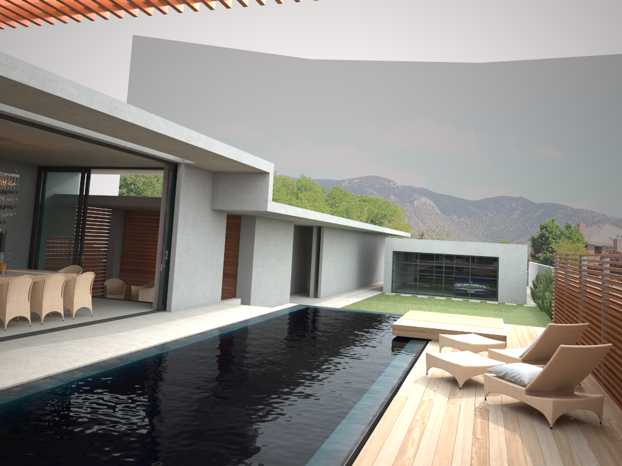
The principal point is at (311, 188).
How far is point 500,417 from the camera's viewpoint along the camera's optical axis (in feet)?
18.1

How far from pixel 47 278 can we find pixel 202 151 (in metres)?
3.49

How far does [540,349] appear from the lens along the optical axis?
23.1ft

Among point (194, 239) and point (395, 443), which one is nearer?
point (395, 443)

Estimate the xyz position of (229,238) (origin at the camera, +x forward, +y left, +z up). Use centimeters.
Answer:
(1745, 264, -163)

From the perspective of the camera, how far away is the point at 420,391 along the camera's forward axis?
20.8ft

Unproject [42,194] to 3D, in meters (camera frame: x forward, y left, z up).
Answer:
(14.03, 7.01, -0.17)

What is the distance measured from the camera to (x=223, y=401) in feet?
18.3

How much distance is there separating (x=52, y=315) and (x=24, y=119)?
409 cm

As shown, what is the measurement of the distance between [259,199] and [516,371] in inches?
314

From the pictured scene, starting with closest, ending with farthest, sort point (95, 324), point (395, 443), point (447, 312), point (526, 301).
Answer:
point (395, 443)
point (95, 324)
point (447, 312)
point (526, 301)

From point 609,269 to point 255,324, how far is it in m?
6.41

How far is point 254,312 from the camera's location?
12247mm

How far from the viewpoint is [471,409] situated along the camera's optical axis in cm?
575

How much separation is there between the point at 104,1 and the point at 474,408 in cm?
526

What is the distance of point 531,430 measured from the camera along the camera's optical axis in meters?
5.17

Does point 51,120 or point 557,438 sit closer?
point 557,438

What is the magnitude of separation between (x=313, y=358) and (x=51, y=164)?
9.25 m

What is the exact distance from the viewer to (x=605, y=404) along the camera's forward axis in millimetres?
6236

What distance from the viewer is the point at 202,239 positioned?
42.1ft

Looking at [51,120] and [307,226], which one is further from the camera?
[307,226]

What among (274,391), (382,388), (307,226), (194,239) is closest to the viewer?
(274,391)

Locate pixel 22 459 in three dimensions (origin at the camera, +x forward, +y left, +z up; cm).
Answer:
(393, 211, -199)
